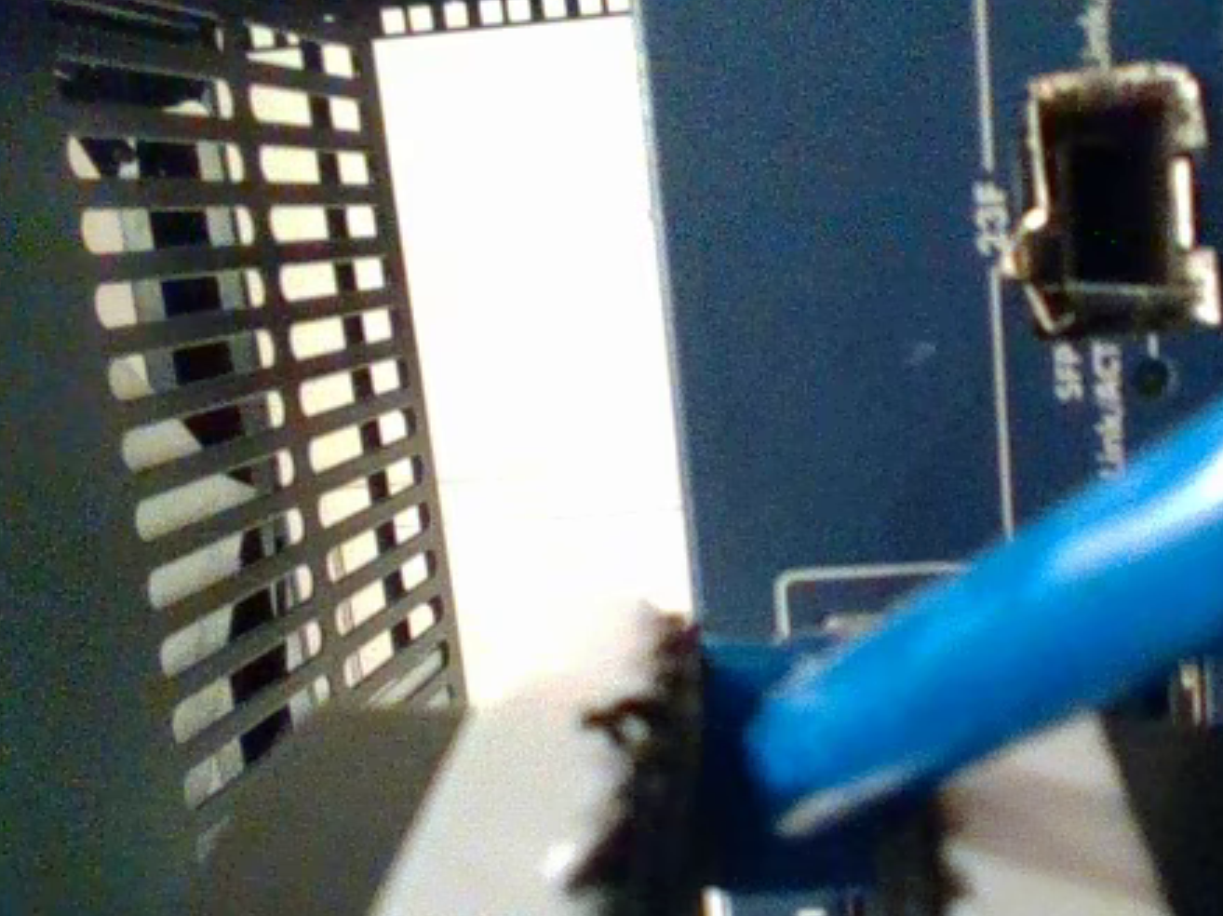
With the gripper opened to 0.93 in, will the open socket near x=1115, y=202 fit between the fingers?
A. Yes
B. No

A.

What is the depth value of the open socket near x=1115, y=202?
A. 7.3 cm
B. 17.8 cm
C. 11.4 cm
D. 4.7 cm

C.

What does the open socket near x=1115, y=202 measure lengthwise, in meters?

0.018 m

